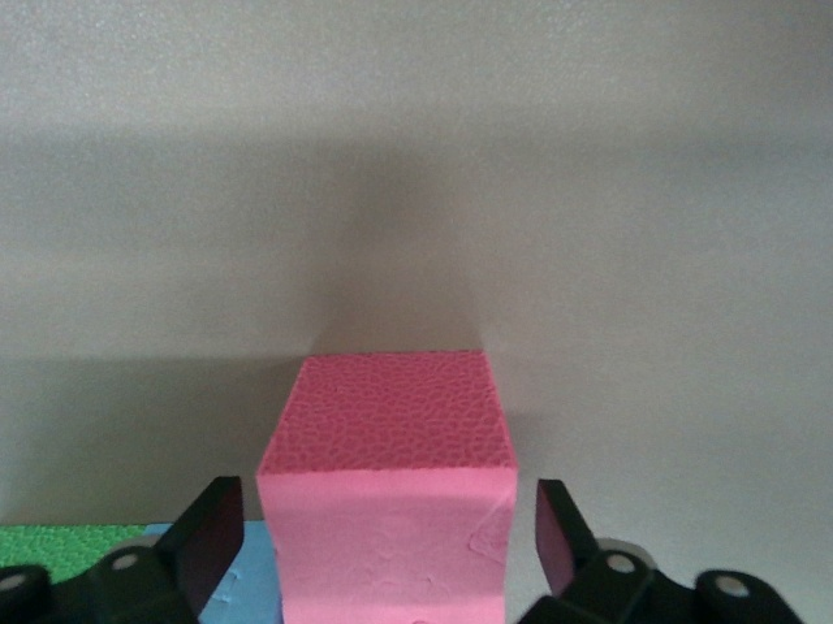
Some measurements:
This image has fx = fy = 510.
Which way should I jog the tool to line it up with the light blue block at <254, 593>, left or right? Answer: Left.
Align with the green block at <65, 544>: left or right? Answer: Left.
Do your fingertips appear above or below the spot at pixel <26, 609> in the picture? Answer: Above.
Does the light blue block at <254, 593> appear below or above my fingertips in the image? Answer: Below.
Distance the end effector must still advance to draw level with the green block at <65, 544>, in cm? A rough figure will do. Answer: Approx. 2 cm.
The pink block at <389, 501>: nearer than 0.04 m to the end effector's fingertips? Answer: No.
